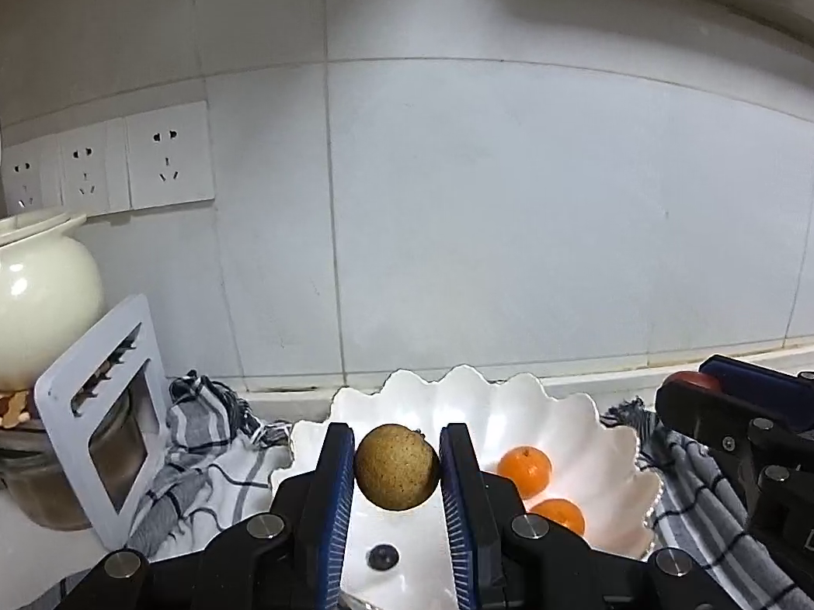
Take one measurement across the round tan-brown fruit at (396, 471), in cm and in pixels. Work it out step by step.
Actual span ≈ 2.2 cm
Edge pixels: (396, 424), (396, 510)
Apparent span = 510 − 424 = 86 px
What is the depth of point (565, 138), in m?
0.398
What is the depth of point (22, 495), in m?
0.307
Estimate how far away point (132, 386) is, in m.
0.399
